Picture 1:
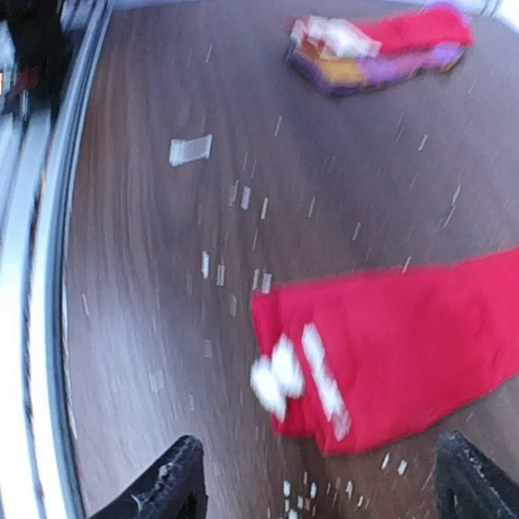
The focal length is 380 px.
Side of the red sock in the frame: right.
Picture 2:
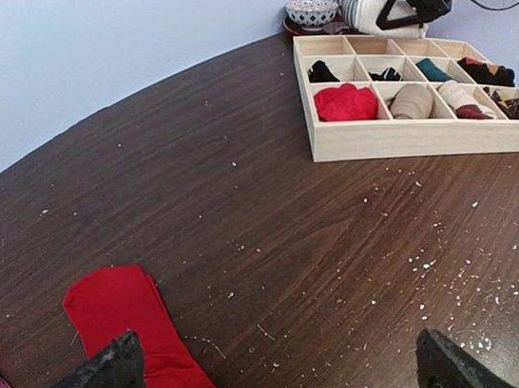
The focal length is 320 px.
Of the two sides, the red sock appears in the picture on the left.
